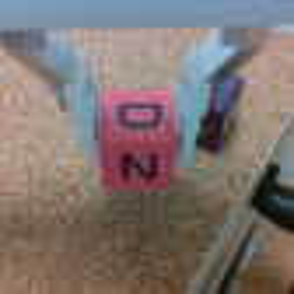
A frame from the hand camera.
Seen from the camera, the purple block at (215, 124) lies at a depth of twenty-one centimetres.
